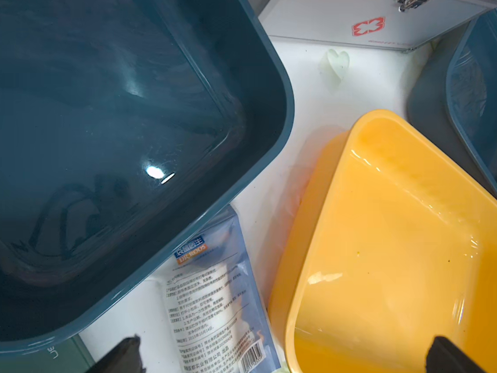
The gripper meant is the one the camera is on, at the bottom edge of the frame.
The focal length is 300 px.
Question: Side offset from my fingertips to the blue bin seen at [84, 100] (cm)?
Answer: Just about 15.7 cm to the left.

Question: What distance is the blue bin seen at [84, 100] from the camera at (cm)?
Answer: About 22.8 cm.

Question: wrist camera: gripper needs up or down to point at the blue bin seen at [84, 100]?
Answer: Shift up.

